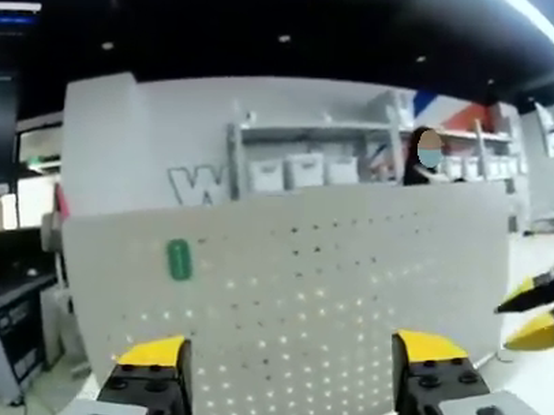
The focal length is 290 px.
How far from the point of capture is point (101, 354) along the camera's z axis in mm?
262

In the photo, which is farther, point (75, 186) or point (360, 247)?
point (75, 186)

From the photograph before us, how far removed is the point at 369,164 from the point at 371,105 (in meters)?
0.694

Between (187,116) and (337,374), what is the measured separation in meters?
2.778

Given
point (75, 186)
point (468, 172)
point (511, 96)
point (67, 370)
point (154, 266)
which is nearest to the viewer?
point (154, 266)

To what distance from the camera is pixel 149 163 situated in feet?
8.442

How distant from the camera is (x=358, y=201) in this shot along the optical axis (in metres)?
0.347

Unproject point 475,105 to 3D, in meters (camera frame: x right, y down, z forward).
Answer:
(3.239, -1.661, 3.721)

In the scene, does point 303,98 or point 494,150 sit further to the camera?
point 494,150

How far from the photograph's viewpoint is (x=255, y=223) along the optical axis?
314 millimetres

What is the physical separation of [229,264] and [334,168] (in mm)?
2158

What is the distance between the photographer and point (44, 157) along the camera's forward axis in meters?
2.676

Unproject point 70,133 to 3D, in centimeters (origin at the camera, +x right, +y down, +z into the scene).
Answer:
(-200.0, -70.3, 221.0)

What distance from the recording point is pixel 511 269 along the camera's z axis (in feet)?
2.958

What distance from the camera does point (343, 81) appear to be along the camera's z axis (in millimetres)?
3138

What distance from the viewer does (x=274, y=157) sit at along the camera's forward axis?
9.129ft

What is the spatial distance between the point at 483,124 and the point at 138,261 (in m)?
5.144

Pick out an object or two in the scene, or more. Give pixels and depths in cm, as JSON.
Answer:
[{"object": "upright white pegboard", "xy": [298, 305], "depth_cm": 32.3}]
